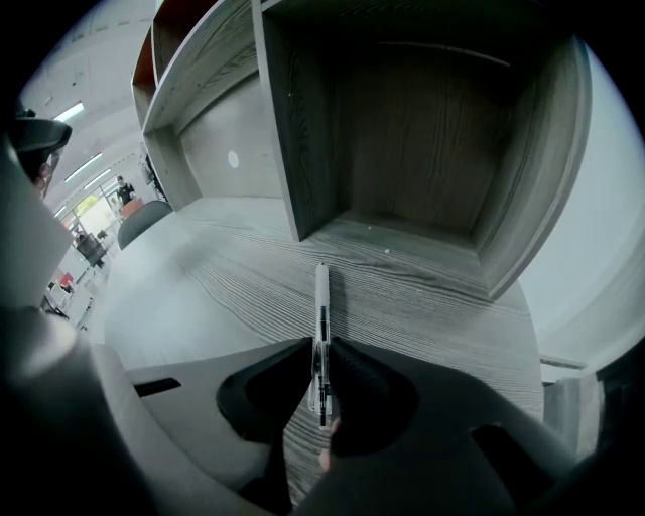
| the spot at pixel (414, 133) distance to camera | 15 centimetres |
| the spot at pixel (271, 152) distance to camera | 28 centimetres |
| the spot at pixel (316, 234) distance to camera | 22 centimetres |
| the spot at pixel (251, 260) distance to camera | 19 centimetres |
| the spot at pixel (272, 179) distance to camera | 33 centimetres |
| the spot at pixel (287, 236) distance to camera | 23 centimetres |
